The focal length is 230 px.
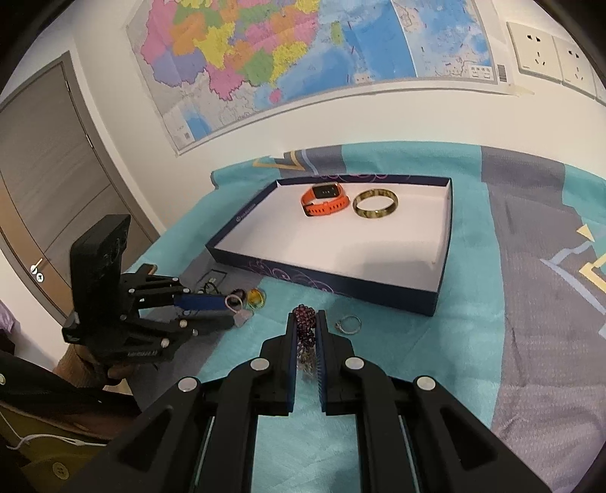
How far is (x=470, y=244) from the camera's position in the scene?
0.198 metres

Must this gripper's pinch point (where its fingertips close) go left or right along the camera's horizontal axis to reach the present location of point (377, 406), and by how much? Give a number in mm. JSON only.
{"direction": "right", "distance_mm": 20}

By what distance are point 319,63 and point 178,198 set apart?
2.922 feet

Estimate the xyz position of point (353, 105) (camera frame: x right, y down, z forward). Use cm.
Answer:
(8.7, -27.6, 33.4)

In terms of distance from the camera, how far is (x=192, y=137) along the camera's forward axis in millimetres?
591

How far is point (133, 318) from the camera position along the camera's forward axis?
16.1cm

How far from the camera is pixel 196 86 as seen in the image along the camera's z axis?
43.2cm

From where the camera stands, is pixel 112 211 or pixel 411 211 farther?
pixel 112 211

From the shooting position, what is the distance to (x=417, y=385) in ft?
0.207

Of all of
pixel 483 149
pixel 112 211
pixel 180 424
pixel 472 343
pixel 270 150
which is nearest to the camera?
pixel 180 424

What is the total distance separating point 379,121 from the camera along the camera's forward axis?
0.336 metres

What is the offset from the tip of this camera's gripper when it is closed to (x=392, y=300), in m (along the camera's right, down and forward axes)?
(0.070, -0.006, 0.048)

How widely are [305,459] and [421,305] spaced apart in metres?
0.145

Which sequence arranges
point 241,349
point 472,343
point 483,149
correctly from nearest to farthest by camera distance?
point 472,343 → point 241,349 → point 483,149

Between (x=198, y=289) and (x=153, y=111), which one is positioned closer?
(x=198, y=289)

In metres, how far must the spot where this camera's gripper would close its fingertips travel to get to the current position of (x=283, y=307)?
0.103

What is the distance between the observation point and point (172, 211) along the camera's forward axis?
1074 mm

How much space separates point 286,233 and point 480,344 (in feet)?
0.875

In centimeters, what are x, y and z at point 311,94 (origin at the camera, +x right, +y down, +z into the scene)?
(1.3, -31.4, 35.3)

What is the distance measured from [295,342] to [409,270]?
0.153 metres

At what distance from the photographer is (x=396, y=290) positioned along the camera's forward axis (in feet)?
0.545

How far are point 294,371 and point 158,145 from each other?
1.001m

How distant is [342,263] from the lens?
9.60 inches

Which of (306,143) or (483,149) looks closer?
(483,149)

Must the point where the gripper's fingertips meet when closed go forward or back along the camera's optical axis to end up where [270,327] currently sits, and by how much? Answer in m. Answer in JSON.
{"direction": "forward", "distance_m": 0.088}

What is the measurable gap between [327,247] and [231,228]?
0.536 ft

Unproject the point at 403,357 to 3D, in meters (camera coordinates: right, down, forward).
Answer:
(0.074, 0.071, 0.153)
